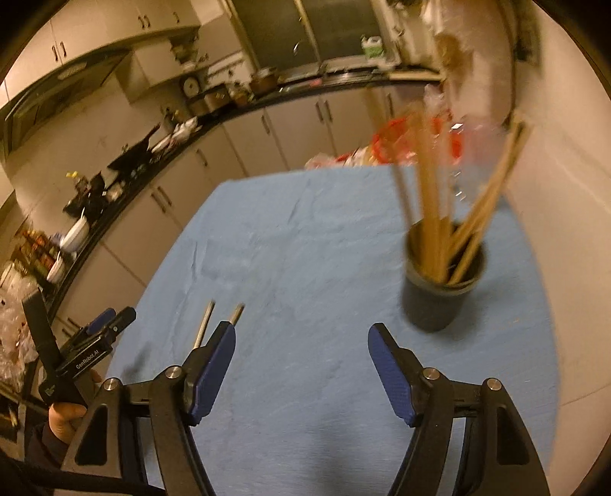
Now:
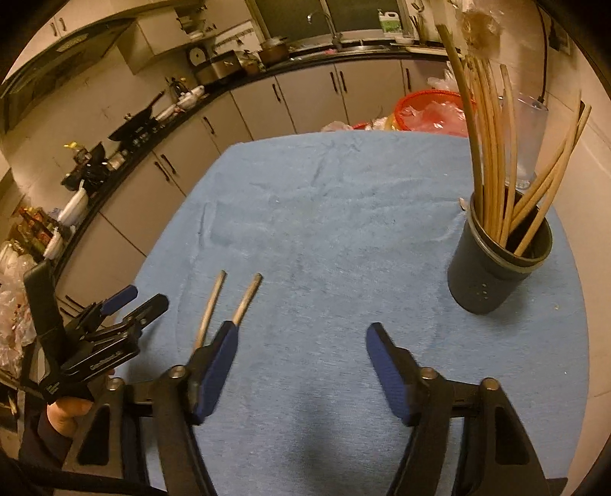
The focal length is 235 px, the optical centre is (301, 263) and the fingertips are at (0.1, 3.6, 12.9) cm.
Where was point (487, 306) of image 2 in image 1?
[437, 325]
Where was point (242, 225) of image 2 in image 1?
[228, 260]
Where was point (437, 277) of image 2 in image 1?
[390, 301]
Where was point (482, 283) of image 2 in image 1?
[429, 305]
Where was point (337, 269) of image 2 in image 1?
[305, 298]
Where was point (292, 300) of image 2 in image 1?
[267, 325]
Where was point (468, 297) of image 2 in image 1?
[419, 317]
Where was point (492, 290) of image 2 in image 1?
[438, 311]
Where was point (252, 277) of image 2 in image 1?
[236, 306]
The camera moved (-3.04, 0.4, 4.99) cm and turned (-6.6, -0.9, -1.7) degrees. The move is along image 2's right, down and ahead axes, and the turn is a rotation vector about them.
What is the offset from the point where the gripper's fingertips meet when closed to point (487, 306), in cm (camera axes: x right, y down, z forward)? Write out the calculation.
In image 1: (437, 325)
Lens distortion: too large to triangulate
Depth by eye ≈ 15.9 cm
Right of the camera ≈ 16.8 cm
Down from the camera ≈ 3.8 cm
From the fingertips = (right, down, depth) - fingertips = (16.8, 3.8, 15.9) - (0.1, 3.6, 12.9) = (16.7, 0.2, 3.0) cm
Between the fingers? no
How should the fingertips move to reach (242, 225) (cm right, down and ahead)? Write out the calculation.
In image 1: (228, 260)
Lens distortion: too large to triangulate
Depth by eye ≈ 33.4 cm
Right of the camera ≈ -8.6 cm
Down from the camera ≈ -5.6 cm
From the fingertips = (right, down, depth) - fingertips = (-8.6, -5.6, 33.4) - (0.1, 3.6, 12.9) = (-8.7, -9.2, 20.5) cm
Between the fingers? no
